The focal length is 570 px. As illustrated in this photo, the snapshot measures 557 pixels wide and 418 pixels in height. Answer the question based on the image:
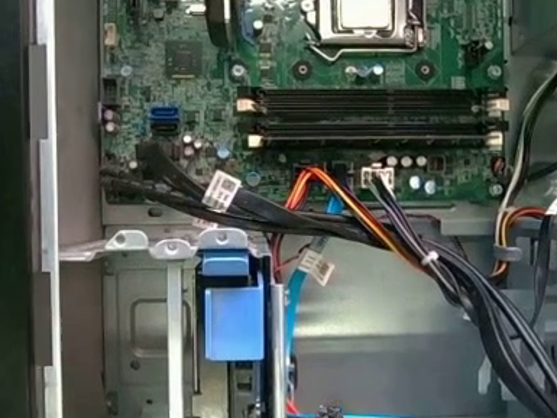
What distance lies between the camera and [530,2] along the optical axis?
0.341 meters

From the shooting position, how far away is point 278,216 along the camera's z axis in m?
0.279

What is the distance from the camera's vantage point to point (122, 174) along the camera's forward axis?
0.306 m

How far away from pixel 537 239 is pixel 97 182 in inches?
9.91

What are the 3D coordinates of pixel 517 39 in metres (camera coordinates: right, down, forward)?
(0.148, -0.105, 0.356)

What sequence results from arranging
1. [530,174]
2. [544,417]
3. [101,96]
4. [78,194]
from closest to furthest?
[544,417] → [78,194] → [101,96] → [530,174]

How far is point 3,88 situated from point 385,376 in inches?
11.13

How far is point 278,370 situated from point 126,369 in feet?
0.556

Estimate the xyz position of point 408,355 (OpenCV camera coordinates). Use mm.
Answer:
(84, 94, 367)

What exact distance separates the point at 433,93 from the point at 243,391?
0.219 metres

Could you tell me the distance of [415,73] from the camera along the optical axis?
350mm

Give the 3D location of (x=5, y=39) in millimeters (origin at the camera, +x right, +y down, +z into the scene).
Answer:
(-88, -54, 183)

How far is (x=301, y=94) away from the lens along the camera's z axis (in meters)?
0.341

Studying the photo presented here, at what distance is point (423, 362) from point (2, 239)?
0.275 m

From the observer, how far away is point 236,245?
0.665 feet

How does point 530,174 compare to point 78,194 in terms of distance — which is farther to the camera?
point 530,174

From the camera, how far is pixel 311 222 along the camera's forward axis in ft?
0.935

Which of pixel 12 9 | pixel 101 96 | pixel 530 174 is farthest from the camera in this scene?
pixel 530 174

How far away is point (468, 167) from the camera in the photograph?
35.3 cm

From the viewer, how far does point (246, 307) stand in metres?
0.206

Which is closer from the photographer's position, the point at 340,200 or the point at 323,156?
the point at 340,200

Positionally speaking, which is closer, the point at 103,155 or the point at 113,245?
the point at 113,245

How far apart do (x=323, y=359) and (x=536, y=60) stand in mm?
234
